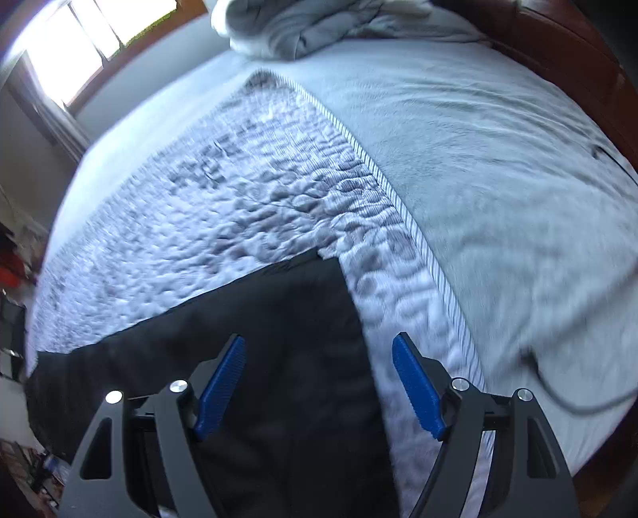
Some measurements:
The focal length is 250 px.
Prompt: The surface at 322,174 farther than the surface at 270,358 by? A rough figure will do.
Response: 72 mm.

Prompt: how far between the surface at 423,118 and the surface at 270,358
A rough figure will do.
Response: 324 mm.

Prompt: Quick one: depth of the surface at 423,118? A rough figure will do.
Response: 252 mm.

